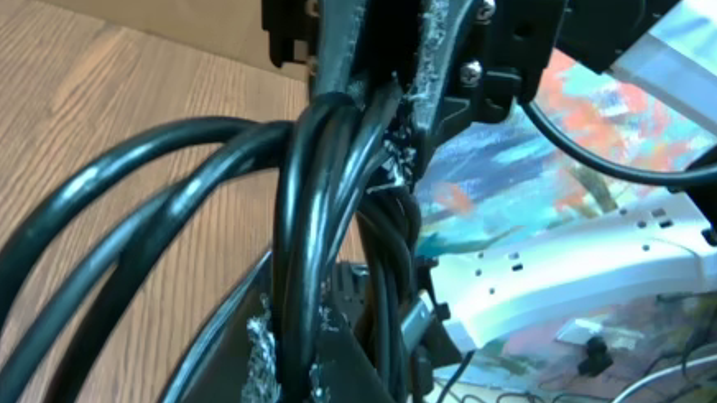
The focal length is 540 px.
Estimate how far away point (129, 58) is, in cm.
82.4
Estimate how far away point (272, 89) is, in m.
0.903
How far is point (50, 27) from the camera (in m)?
0.812
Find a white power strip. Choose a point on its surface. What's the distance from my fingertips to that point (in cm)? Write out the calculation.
Where the fingertips would meet: pixel (295, 316), depth ~ 9.5 cm
White power strip: pixel (596, 275), depth ~ 38.4 cm
Ahead = object depth - fingertip depth = 38.4 - 9.5 = 28.9 cm
Right of the fingertips ~ 21.5 cm
Down from the fingertips ~ 7.4 cm
Distance = sqrt(ahead**2 + right**2 + down**2) = sqrt(28.9**2 + 21.5**2 + 7.4**2) = 36.8 cm
